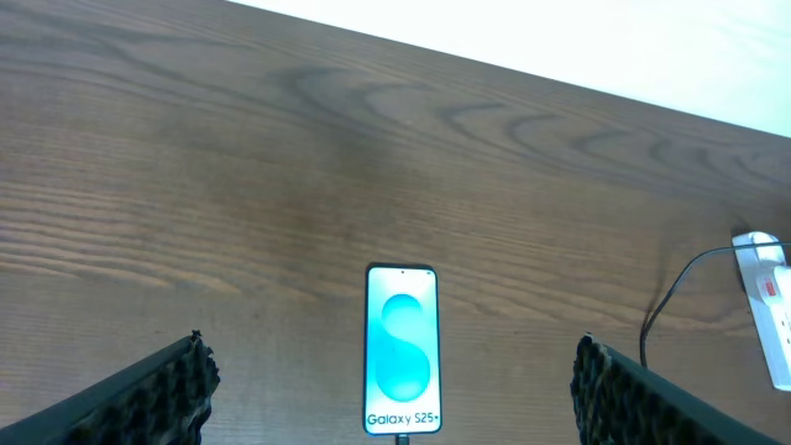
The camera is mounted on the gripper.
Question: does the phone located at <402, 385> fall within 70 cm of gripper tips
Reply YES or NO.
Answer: YES

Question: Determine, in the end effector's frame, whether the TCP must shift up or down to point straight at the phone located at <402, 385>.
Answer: down

